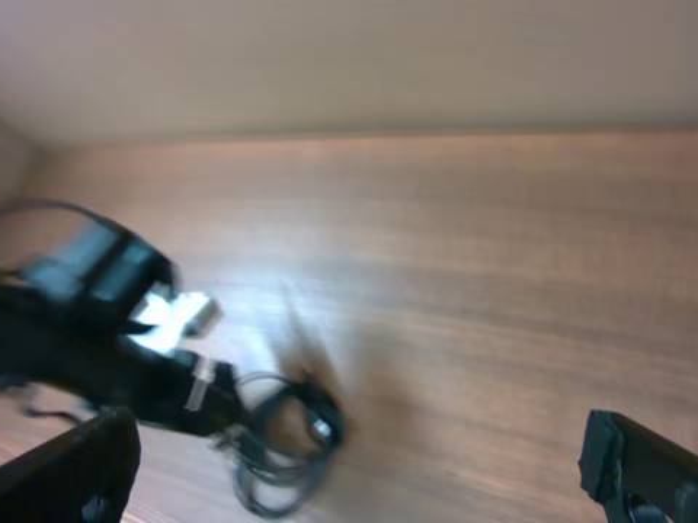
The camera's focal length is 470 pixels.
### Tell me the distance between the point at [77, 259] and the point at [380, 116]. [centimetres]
It's about 40.2 cm.

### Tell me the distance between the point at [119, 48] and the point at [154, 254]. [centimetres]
It's about 39.9 cm.

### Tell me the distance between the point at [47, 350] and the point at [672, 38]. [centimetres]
It's about 55.1 cm.

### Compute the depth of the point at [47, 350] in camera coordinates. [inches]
Roughly 12.4 in.

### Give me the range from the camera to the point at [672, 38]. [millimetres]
Its depth is about 397 mm.

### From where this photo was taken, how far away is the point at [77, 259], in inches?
13.5 in or so.

